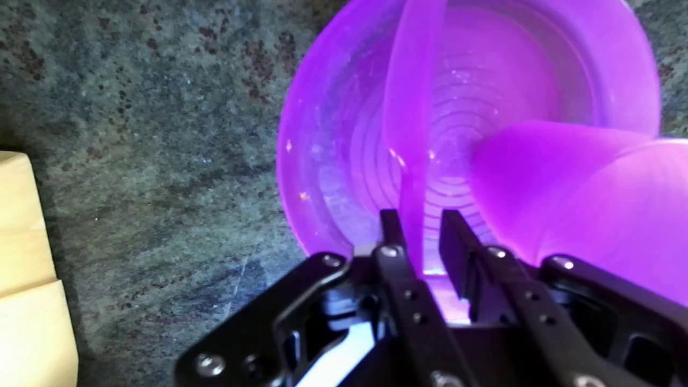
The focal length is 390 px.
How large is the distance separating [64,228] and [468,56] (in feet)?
0.885

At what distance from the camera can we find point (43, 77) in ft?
0.741

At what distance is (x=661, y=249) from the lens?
0.520 feet

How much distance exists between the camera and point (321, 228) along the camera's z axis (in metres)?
0.208

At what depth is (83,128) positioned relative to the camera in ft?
0.779

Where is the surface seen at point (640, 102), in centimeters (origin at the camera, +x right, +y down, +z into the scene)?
(13.9, -4.4, 18.7)

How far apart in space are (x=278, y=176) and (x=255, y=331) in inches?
4.09

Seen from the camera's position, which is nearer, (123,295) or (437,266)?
(437,266)

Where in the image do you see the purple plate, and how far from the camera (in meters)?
(300, 161), 0.193 meters

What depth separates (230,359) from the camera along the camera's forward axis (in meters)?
0.082

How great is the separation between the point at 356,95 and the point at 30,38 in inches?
7.29

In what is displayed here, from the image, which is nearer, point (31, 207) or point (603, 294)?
point (603, 294)

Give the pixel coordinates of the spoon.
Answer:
(411, 118)

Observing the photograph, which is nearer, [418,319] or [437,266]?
[418,319]

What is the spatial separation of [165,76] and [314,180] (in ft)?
0.368

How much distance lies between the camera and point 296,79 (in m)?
0.171

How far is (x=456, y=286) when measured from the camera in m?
0.146

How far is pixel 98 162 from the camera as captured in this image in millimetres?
245

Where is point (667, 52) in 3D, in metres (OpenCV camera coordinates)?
(0.200, -0.089, 0.246)
